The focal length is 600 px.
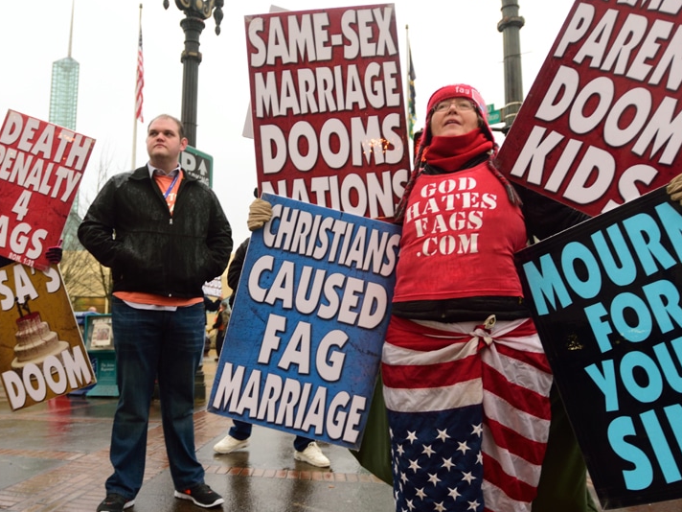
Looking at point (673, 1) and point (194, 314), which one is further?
point (194, 314)

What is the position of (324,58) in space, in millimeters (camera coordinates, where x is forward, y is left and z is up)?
(3065, 92, 1003)

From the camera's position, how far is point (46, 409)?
7.47 meters

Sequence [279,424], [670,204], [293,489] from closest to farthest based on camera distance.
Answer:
[670,204], [279,424], [293,489]

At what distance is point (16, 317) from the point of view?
358cm

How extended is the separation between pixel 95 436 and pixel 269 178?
3736 millimetres

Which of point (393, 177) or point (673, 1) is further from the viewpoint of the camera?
point (393, 177)

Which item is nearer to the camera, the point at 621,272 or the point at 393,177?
the point at 621,272

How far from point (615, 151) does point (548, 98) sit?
0.33 metres

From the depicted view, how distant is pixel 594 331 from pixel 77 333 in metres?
2.87

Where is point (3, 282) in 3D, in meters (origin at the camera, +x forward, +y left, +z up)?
(3.60, 2.13, -0.17)

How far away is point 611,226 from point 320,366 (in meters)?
1.27

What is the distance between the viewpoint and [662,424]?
209 centimetres

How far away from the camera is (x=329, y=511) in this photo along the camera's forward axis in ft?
11.0

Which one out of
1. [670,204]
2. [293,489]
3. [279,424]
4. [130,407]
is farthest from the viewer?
[293,489]

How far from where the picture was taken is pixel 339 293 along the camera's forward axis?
269 cm

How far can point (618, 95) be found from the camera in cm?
239

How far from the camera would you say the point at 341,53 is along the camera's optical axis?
3.06 metres

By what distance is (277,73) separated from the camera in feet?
9.99

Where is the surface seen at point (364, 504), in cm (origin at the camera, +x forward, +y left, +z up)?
(352, -13, -145)

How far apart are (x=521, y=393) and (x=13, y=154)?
3351 millimetres

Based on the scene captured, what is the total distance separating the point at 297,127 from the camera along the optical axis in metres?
3.03

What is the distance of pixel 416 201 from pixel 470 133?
335 millimetres
